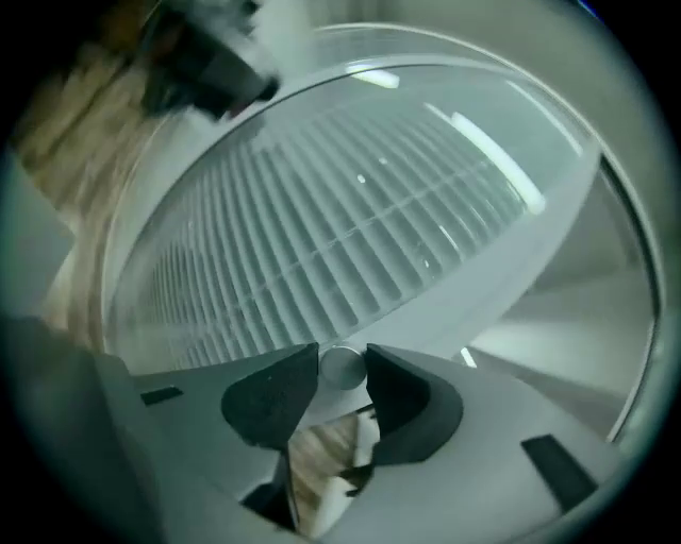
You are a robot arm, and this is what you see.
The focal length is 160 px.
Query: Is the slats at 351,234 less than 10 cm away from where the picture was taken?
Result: no
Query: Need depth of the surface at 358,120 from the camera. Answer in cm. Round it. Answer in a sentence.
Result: Relative to the camera, the surface at 358,120 sits at a depth of 19 cm.
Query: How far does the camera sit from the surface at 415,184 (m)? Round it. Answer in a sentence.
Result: The surface at 415,184 appears at a camera distance of 0.15 m.
